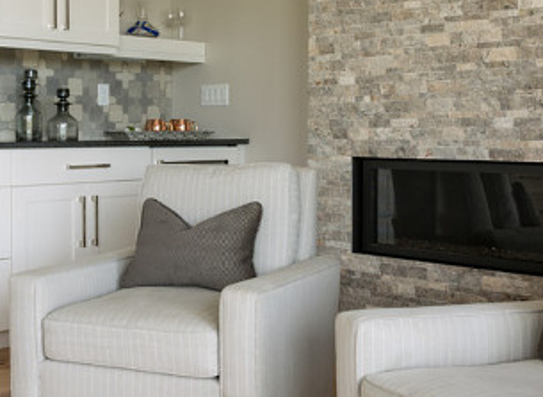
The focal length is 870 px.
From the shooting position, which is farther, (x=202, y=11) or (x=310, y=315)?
(x=202, y=11)

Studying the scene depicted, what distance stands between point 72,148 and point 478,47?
5.75ft

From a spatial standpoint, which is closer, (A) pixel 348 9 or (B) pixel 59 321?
(B) pixel 59 321

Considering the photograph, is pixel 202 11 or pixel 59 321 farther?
pixel 202 11

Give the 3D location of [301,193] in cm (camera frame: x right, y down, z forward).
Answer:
(10, -2, 285)

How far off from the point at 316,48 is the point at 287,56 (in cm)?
48

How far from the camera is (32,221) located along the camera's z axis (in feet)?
12.0

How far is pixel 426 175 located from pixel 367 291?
22.7 inches

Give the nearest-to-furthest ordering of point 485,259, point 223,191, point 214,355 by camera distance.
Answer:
point 214,355 < point 223,191 < point 485,259

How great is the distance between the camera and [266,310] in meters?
2.29

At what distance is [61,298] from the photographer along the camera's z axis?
2579 millimetres

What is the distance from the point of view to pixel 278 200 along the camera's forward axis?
2775 mm

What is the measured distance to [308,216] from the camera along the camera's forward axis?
2.86m

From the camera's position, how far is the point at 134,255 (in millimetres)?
2875

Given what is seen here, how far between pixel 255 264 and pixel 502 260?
112 centimetres

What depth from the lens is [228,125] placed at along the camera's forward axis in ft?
15.1

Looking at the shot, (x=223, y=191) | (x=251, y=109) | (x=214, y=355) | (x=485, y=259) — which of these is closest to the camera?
(x=214, y=355)

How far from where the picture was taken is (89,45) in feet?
13.2

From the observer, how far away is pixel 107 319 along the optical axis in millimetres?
2415

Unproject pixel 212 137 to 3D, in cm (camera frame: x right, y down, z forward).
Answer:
(-31, -31, 447)

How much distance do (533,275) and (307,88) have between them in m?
1.43

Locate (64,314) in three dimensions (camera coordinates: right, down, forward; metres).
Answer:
(-0.59, 0.33, 2.48)

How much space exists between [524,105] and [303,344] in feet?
4.25
